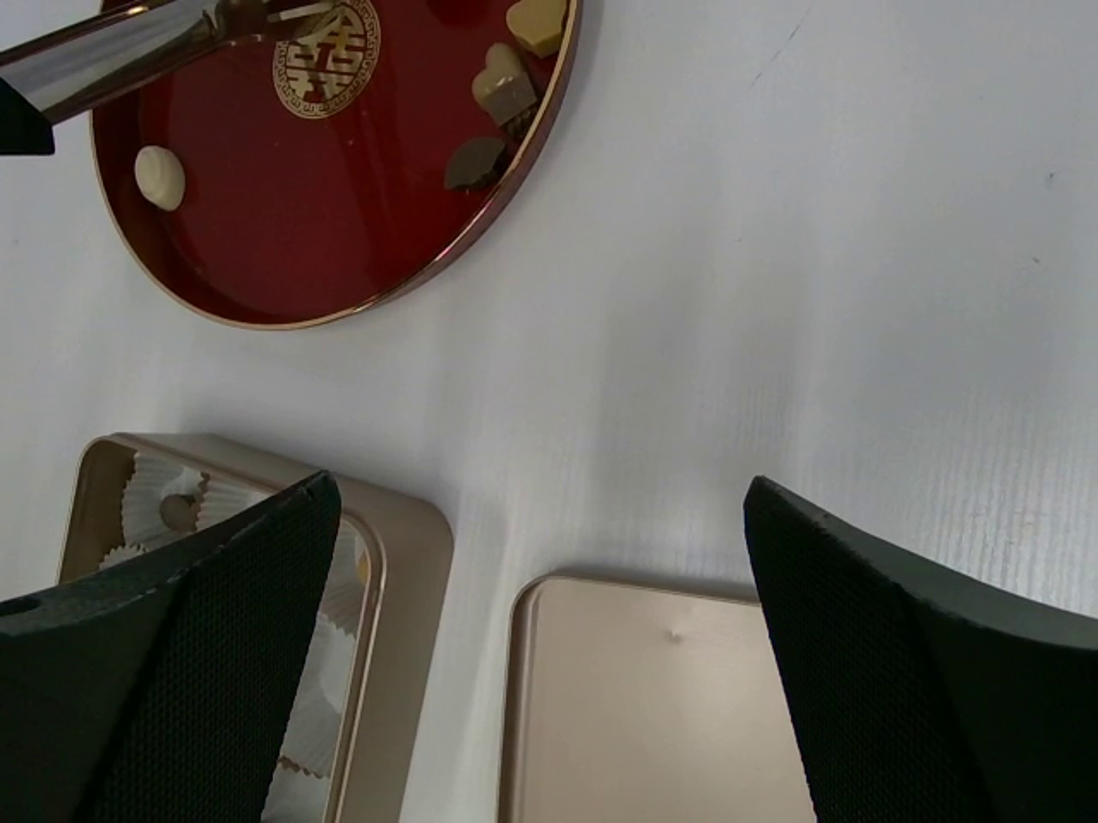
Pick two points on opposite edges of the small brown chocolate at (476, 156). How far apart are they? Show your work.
Physical span ≈ 2.3 cm
Endpoints: (476, 138), (476, 189)
Span in the image = 189 − 138 = 51 px
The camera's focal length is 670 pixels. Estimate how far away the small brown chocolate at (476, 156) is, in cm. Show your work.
Depth = focal length × physical span / span in the image = 670 × 2.3 / 51 = 30.2 cm
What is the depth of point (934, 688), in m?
0.076
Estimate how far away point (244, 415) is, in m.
0.365
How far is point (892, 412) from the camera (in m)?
0.248
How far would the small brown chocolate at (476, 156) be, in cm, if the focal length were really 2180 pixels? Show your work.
Depth = focal length × physical span / span in the image = 2180 × 2.3 / 51 = 98.3 cm
